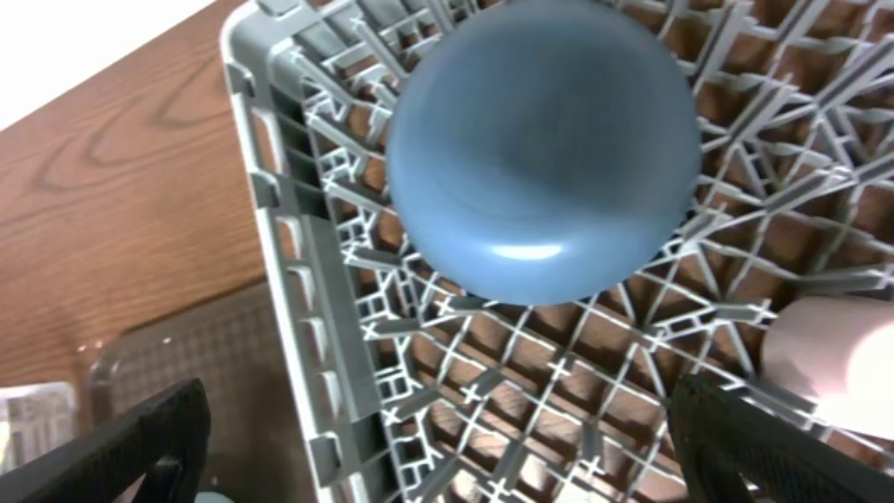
Prompt: how much further does the gripper need to advance to be level with the bowl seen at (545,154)
Use m. Round it.
Response: About 0.17 meters, forward only.

Prompt: Please state the horizontal and vertical adjustment that aligns the gripper's axis with the bowl. Use m. Round it.
Response: Just 0.05 meters right and 0.02 meters up.

